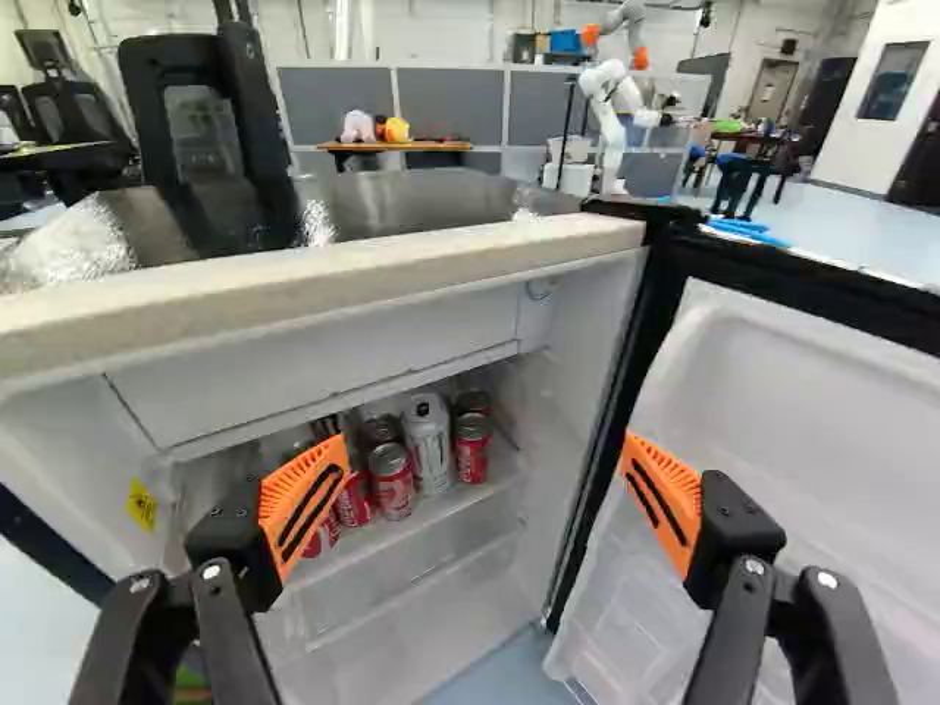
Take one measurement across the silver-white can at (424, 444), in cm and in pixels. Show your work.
Actual span ≈ 5.4 cm
Edge pixels: (409, 447), (450, 440)
Span in the image = √((450 − 409)² + (447 − 440)²) = 42 px
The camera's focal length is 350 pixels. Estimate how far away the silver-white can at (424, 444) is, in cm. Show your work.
Distance = focal length × actual span / span in the image = 350 × 5.4 / 42 = 45.0 cm
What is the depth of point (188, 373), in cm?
24.1
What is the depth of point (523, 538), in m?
0.662
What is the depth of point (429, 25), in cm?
517.3
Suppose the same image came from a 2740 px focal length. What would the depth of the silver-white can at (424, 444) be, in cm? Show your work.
Distance = focal length × actual span / span in the image = 2740 × 5.4 / 42 = 352.3 cm
